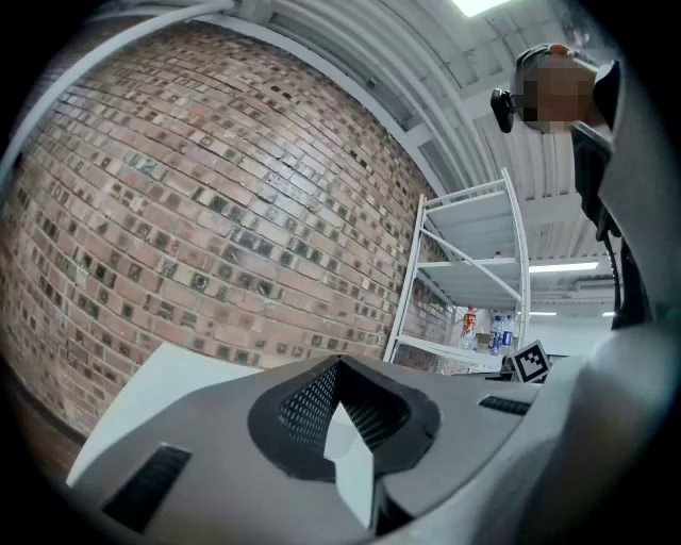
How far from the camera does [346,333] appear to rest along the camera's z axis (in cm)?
69.4

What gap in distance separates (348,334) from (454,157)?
5.743 feet

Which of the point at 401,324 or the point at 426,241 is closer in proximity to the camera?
the point at 401,324

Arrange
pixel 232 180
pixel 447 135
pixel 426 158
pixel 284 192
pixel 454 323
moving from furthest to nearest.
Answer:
pixel 454 323
pixel 426 158
pixel 447 135
pixel 284 192
pixel 232 180

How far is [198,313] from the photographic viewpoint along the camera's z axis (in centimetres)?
38.6

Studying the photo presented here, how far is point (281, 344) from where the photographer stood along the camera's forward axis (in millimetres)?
530

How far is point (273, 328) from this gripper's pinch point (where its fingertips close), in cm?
49.9

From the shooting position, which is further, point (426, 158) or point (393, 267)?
point (426, 158)

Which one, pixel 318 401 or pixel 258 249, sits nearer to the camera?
pixel 318 401

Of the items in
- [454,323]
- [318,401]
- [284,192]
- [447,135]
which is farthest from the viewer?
[454,323]

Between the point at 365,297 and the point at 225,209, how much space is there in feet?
2.24

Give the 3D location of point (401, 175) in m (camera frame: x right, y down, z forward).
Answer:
(0.440, -0.686, 1.020)

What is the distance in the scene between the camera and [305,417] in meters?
0.06

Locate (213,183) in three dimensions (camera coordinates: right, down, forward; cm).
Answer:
(-42.6, -29.0, 41.6)

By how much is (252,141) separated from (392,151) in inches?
37.24

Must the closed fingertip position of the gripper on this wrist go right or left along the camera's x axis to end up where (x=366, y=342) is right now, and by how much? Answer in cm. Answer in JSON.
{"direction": "right", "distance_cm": 12.2}

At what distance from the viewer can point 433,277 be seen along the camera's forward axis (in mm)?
966

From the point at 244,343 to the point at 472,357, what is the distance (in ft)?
2.85

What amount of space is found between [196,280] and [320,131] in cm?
84.9

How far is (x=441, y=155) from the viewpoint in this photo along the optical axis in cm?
118.4

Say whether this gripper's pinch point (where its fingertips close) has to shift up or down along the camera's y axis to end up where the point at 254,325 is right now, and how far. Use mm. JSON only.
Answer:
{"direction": "down", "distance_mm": 132}

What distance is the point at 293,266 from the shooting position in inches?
22.54

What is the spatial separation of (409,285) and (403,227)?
380mm

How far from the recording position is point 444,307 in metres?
1.34

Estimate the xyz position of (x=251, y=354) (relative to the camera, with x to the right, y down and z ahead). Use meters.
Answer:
(-0.303, 0.290, 0.468)

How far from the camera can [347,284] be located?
2.320 ft

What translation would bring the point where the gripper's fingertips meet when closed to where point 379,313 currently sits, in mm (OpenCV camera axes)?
(196, 177, 709)
